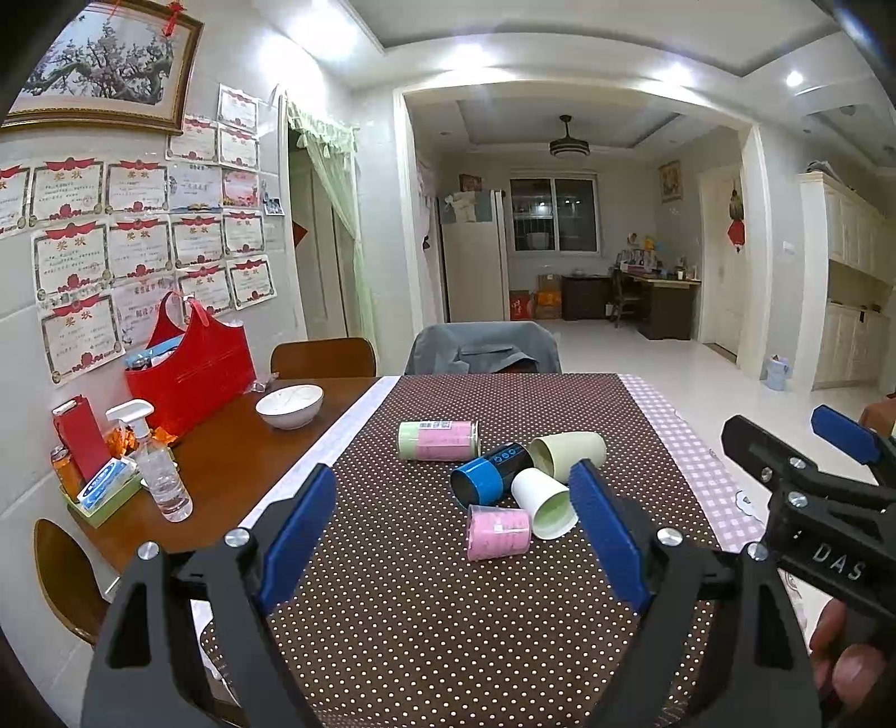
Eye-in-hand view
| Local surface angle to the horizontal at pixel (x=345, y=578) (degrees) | 0 deg |
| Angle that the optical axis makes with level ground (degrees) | 18 deg |
